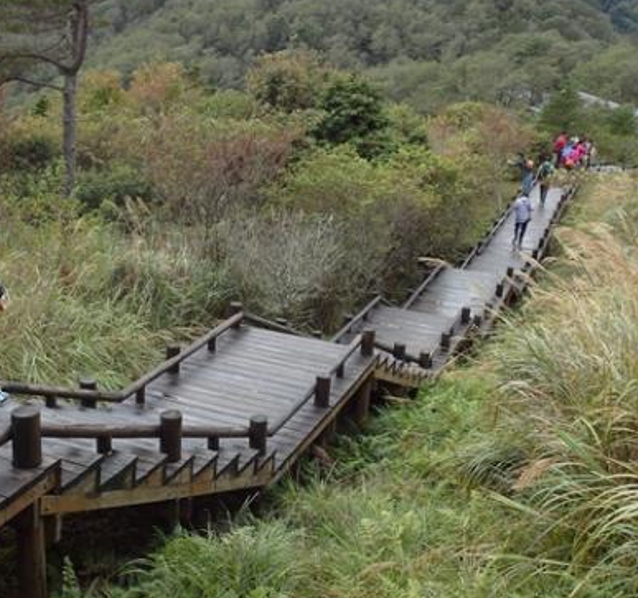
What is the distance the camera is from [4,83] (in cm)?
1599

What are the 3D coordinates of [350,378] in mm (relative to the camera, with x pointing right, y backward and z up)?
(313, -7970, -817)

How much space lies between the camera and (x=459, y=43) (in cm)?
6301

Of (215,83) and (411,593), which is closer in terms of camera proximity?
(411,593)

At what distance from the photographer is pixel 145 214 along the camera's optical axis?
12.8 m

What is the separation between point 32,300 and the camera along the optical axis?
741 centimetres

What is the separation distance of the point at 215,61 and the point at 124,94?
29.9 metres

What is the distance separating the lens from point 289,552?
14.6ft

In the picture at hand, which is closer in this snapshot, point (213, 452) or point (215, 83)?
point (213, 452)

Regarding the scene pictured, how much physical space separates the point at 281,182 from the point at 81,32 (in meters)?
6.55

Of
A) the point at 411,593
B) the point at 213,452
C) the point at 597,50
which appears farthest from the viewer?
the point at 597,50

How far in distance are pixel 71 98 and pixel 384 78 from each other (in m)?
38.6

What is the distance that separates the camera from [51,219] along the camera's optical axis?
1152 centimetres

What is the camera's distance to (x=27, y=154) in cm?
1776

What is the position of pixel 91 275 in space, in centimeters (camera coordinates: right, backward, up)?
(-272, -884, 28)

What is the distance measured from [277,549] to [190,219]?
8949mm

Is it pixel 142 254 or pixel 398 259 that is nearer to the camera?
pixel 142 254

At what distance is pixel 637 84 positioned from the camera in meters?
56.0

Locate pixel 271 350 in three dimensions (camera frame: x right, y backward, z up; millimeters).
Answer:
(-545, -8493, -568)

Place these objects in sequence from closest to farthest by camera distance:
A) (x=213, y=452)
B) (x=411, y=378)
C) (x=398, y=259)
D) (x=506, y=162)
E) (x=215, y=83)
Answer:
1. (x=213, y=452)
2. (x=411, y=378)
3. (x=398, y=259)
4. (x=506, y=162)
5. (x=215, y=83)

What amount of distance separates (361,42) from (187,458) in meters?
62.1

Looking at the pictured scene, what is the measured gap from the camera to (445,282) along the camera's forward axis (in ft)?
48.1

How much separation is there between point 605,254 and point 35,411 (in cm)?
401
